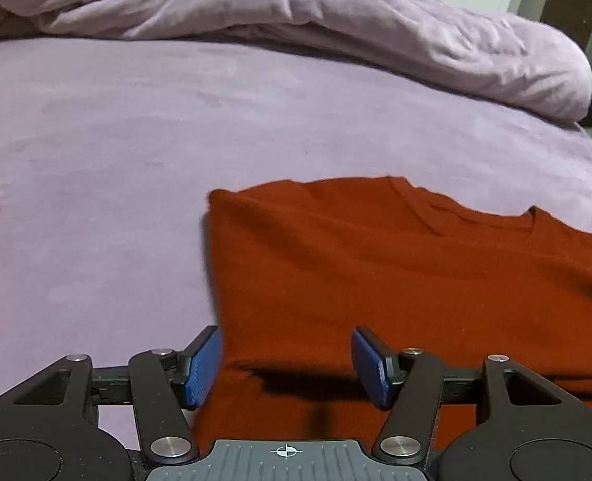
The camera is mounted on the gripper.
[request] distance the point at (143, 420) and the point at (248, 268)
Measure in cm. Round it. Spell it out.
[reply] eighteen centimetres
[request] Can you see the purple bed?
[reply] yes
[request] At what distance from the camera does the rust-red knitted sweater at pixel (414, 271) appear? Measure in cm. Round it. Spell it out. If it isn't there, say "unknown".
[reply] twenty-seven centimetres
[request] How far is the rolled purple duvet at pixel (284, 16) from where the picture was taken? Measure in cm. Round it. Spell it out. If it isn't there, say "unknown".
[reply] sixty-six centimetres
